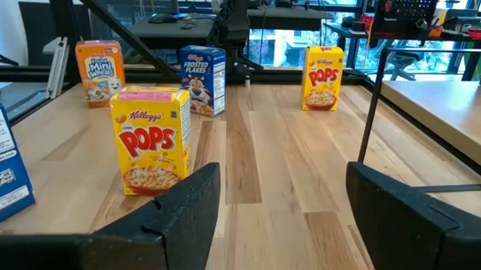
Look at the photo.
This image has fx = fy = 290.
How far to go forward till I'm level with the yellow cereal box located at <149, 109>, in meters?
0.187 meters
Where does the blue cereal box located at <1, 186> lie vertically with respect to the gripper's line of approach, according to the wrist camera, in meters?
Down: 0.104 meters
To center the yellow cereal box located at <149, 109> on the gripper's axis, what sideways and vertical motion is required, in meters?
Left: 0.125 meters; down: 0.034 meters
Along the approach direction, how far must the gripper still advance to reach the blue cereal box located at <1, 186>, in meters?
0.150 meters
